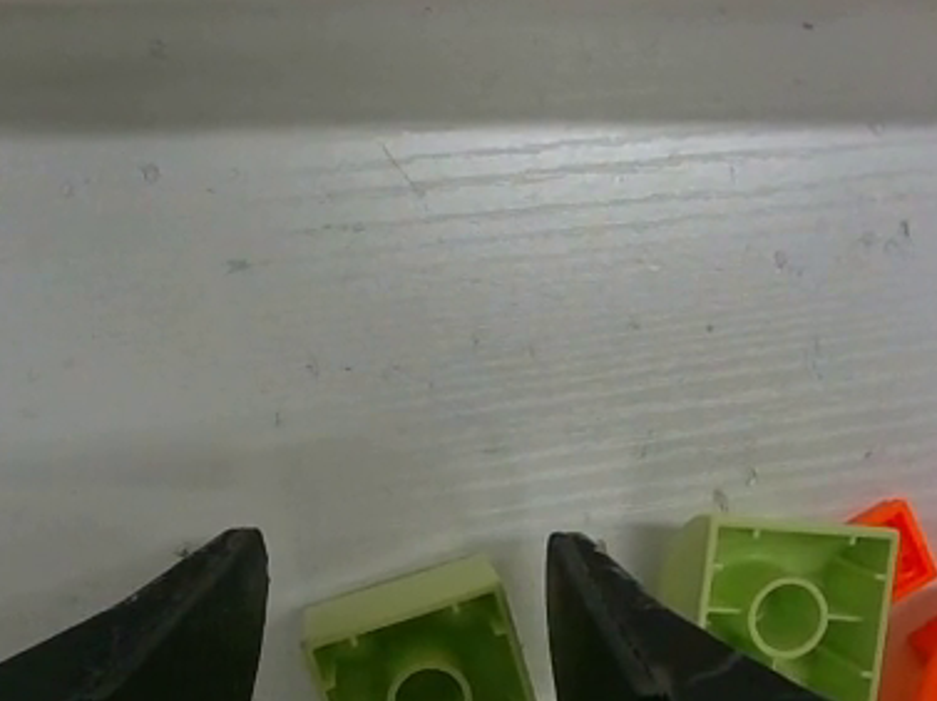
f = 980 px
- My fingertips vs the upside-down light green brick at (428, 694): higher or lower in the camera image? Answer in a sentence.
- The fingertips are higher in the camera image.
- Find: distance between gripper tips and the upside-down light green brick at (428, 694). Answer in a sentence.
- From the fingertips, the distance to the upside-down light green brick at (428, 694) comes to 2.5 centimeters.
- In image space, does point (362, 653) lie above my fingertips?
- No.
